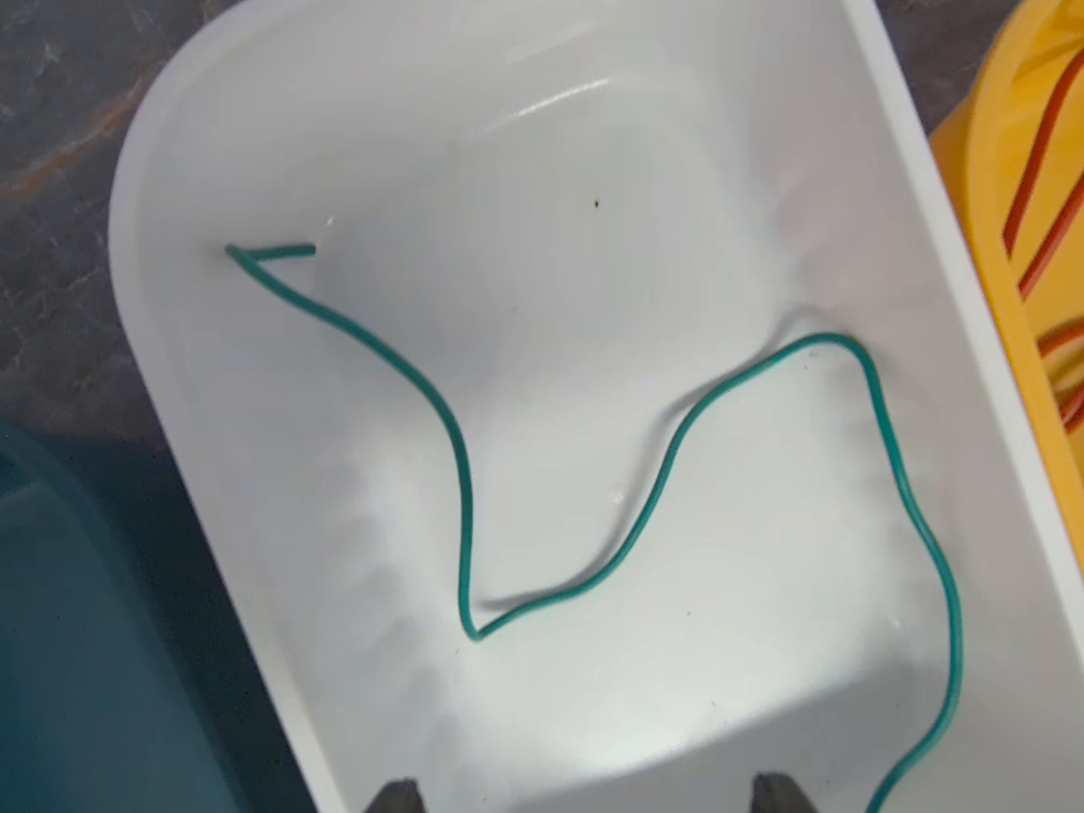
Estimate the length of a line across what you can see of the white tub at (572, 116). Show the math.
True size ≈ 16.3 cm
Opposite edges: (251, 640), (1002, 355)
Size in the image = √((1002 − 251)² + (640 − 355)²) = 803 px
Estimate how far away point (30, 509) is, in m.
0.198
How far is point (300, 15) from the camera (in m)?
0.134
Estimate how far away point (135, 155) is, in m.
0.135
